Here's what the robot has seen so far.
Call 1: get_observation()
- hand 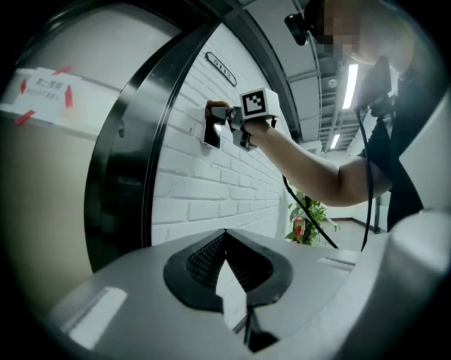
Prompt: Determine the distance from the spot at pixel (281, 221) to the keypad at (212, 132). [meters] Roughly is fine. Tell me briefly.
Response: Roughly 1.41 m in a straight line.

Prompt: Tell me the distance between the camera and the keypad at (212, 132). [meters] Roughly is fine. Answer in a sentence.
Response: The camera is 0.34 m from the keypad at (212, 132).

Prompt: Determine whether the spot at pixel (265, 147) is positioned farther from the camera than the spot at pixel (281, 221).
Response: no

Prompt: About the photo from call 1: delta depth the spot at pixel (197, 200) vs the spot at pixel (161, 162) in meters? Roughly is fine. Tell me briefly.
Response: 0.08 m.

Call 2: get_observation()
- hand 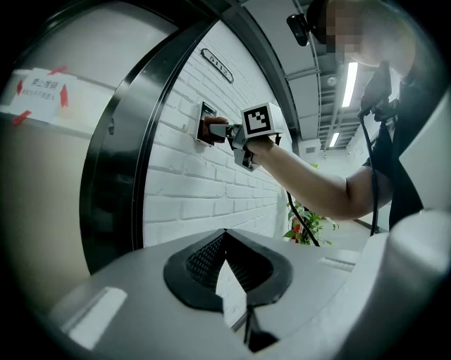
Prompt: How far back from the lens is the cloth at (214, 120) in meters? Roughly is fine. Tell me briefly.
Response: 0.29 m.

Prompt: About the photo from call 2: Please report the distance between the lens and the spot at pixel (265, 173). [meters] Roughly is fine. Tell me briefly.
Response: 0.85 m, roughly.

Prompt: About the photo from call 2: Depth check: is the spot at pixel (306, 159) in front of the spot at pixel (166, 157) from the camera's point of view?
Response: no

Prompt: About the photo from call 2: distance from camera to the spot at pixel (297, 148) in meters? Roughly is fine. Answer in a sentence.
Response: It's roughly 3.62 m from the lens.

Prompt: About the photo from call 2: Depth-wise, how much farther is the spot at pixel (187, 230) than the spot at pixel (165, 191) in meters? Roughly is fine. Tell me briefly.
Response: Estimated 0.04 m.

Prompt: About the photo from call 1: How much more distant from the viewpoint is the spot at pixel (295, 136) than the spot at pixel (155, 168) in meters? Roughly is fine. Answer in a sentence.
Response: That's about 3.38 m.

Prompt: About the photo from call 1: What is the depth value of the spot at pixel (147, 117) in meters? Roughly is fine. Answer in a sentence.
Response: I'd estimate 0.17 m.

